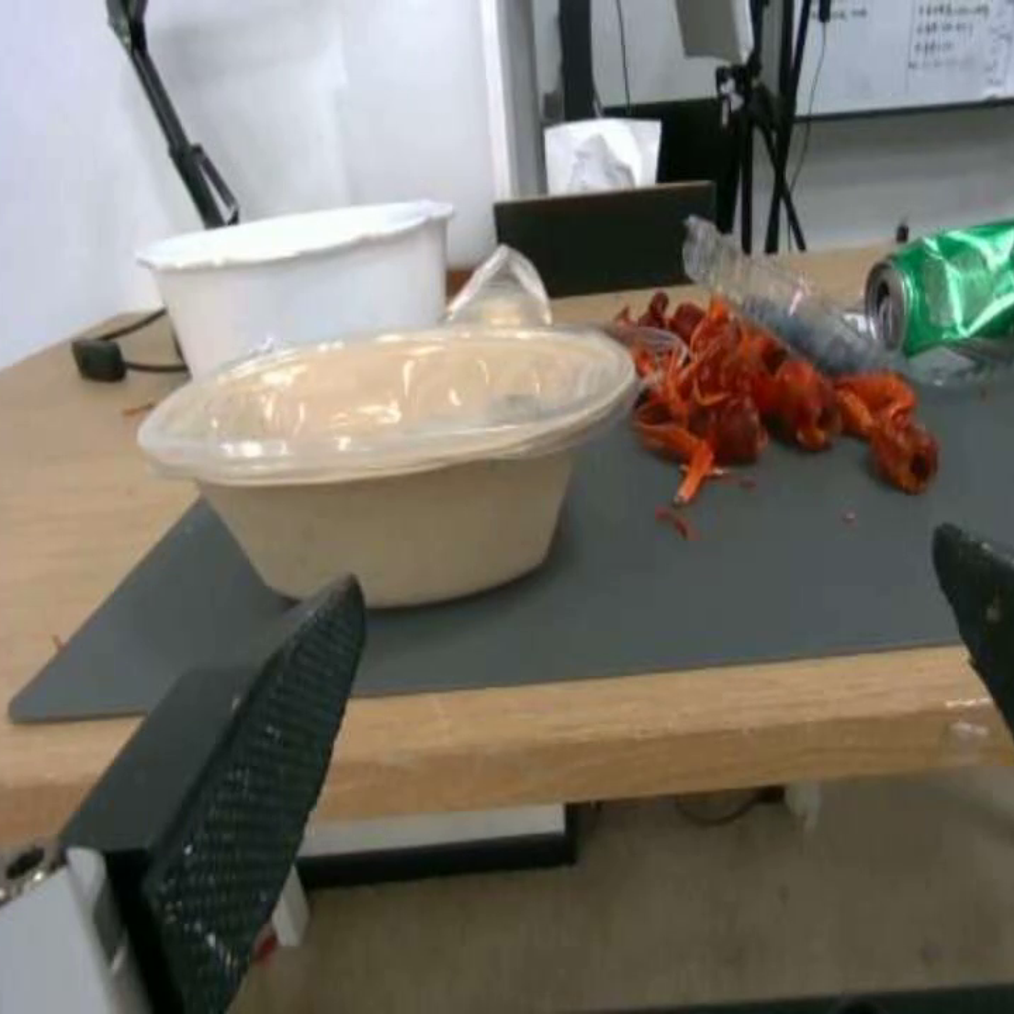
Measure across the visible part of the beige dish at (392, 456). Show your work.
True span ≈ 13.0 cm
Opposite edges: (378, 338), (411, 605)
Span in pixels = √((411 − 378)² + (605 − 338)²) = 269 px
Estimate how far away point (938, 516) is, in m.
0.321
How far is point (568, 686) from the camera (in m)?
0.252
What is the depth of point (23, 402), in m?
0.585
